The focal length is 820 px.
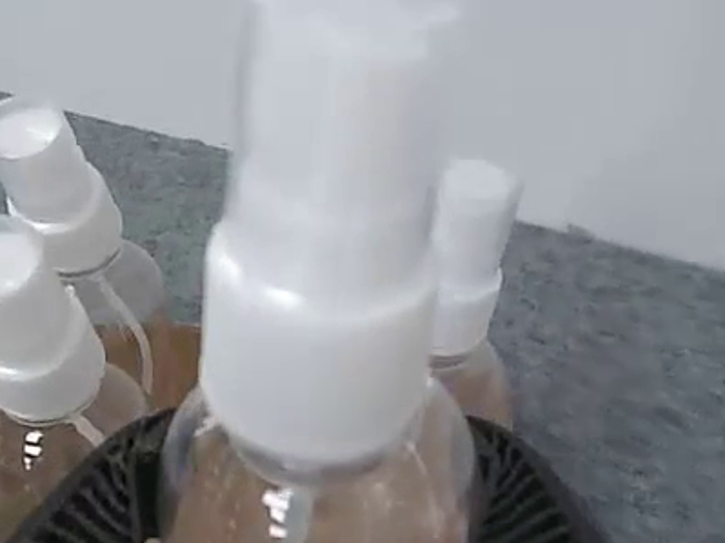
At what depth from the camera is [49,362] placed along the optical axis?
15.1 centimetres

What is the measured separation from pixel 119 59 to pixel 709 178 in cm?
28.3

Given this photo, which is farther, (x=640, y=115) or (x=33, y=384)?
(x=640, y=115)

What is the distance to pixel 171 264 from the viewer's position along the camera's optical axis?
0.35 m

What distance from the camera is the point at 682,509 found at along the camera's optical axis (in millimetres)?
284

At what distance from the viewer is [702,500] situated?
0.29 m

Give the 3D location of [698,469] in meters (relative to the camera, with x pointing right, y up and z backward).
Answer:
(0.121, -0.071, -0.297)

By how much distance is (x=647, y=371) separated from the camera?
0.33 metres

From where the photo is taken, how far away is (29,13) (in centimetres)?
40.2

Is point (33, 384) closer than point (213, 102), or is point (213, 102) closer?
point (33, 384)

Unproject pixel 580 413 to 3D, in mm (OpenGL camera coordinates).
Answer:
(82, -54, -312)

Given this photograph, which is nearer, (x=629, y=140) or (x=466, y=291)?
(x=466, y=291)

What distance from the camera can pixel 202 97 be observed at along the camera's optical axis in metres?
0.41

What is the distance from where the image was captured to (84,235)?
186 millimetres

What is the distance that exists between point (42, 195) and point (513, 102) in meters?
0.23

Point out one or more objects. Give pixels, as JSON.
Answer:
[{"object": "spray-topped bottle", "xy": [313, 371]}]

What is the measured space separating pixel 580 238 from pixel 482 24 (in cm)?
11.4

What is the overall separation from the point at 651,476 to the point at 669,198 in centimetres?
13.4
